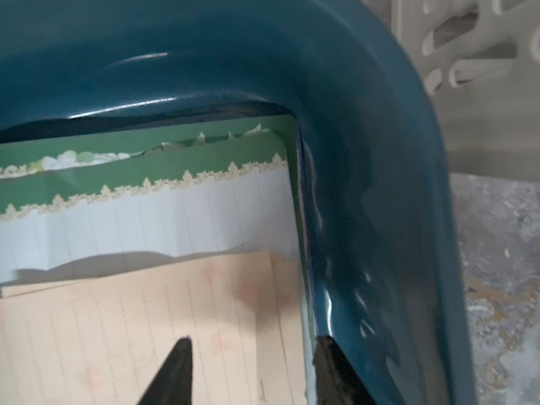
What's the forward offset of the tan lined sheet at (75, 346) from the fingertips along the tool axis?
The along-axis distance from the fingertips to the tan lined sheet at (75, 346) works out to 0.9 cm.

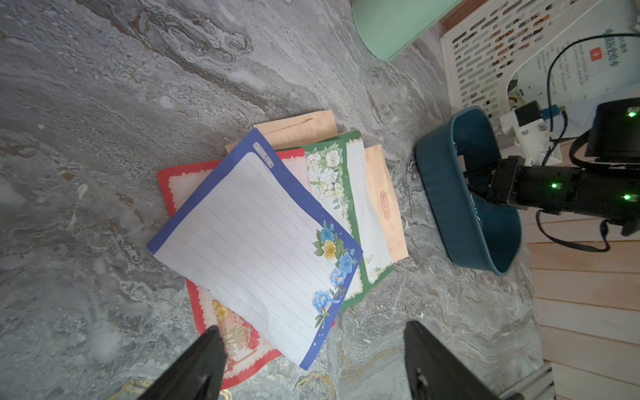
What's the forward offset of the stationery paper sheet at (243, 239) from the fingertips along the tool axis?
The along-axis distance from the fingertips to the stationery paper sheet at (243, 239) works out to 9.7 cm.

